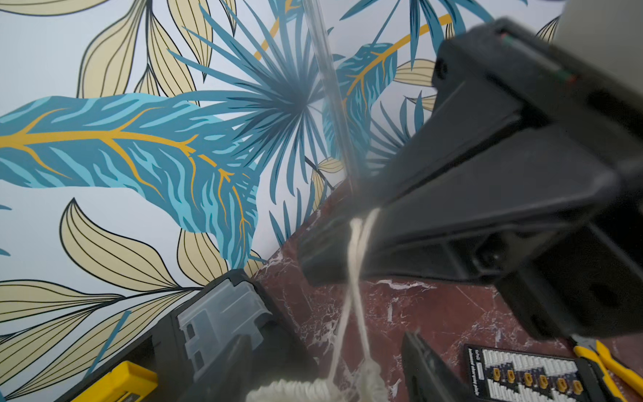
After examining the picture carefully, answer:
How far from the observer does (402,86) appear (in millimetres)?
629

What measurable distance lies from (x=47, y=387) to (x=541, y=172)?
63.9 centimetres

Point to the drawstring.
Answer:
(354,290)

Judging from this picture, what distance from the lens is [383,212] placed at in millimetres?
75

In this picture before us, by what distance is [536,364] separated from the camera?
12.97 inches

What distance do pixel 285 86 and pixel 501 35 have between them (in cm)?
62.4

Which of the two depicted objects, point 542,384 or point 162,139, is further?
point 162,139

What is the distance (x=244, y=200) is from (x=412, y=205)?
572mm

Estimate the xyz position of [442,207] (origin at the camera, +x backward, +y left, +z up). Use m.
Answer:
(-0.068, -0.034, -0.002)

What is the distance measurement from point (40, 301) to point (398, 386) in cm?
54.5

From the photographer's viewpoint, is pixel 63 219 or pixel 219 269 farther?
pixel 219 269

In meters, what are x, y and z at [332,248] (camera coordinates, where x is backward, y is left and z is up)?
(-0.079, -0.004, -0.014)

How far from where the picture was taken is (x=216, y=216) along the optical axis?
0.55m

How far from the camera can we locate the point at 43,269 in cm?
36.2

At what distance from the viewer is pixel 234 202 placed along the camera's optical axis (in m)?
0.58

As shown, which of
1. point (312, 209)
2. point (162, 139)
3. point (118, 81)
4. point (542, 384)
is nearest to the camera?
point (542, 384)

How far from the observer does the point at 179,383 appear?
0.28 m

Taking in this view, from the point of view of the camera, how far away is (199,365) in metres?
0.28
